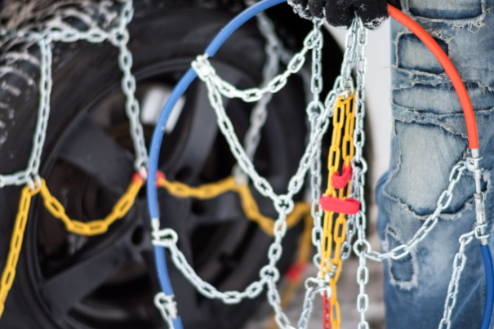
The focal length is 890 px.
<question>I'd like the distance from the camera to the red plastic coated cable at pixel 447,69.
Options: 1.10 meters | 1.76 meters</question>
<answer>1.10 meters</answer>
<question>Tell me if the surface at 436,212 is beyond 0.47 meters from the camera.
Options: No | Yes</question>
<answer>Yes</answer>
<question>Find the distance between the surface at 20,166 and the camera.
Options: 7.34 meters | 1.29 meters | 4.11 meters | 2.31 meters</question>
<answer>1.29 meters</answer>
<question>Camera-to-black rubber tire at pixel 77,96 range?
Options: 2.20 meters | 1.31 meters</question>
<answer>1.31 meters</answer>
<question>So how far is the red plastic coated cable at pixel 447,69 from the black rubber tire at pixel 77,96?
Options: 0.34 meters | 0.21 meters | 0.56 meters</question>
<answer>0.56 meters</answer>
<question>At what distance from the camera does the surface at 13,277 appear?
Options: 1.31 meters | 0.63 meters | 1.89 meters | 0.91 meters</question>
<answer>1.31 meters</answer>
